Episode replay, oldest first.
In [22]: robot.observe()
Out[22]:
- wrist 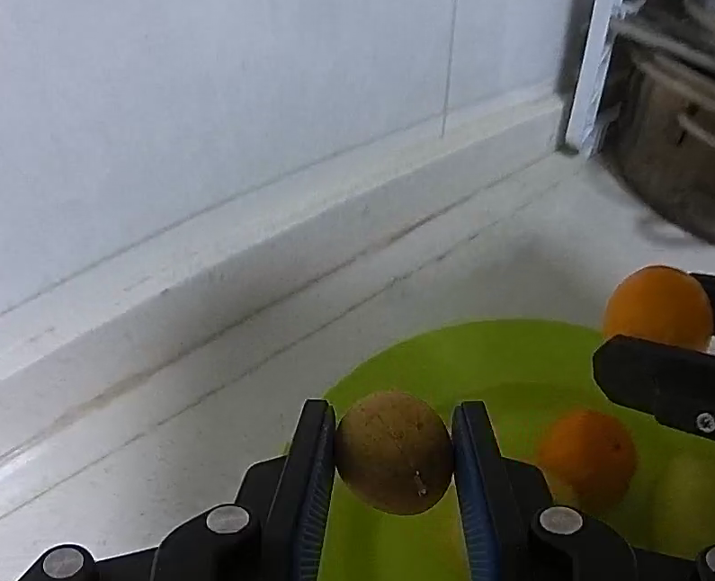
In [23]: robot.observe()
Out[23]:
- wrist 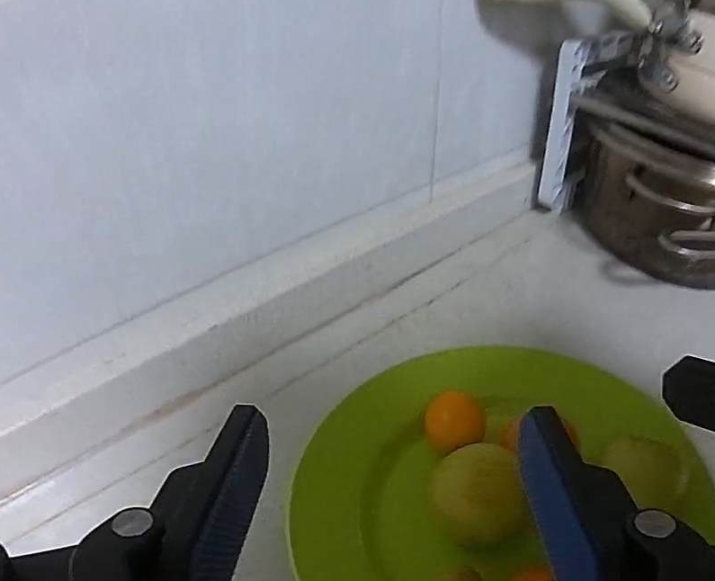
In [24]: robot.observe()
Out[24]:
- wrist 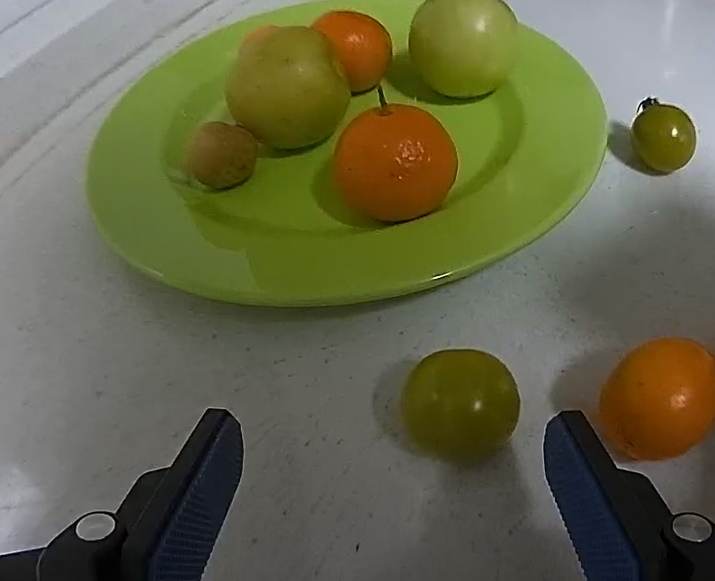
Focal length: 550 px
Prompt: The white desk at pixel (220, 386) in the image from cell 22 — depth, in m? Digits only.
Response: 0.260

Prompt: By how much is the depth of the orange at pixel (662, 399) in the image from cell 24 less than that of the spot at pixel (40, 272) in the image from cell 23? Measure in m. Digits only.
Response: 0.130

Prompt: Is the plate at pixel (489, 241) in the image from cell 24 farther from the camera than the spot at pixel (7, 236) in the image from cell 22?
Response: no

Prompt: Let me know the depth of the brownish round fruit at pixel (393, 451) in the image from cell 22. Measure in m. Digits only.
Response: 0.100

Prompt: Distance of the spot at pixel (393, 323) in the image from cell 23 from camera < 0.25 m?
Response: no

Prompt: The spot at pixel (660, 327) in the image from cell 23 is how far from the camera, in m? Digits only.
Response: 0.372

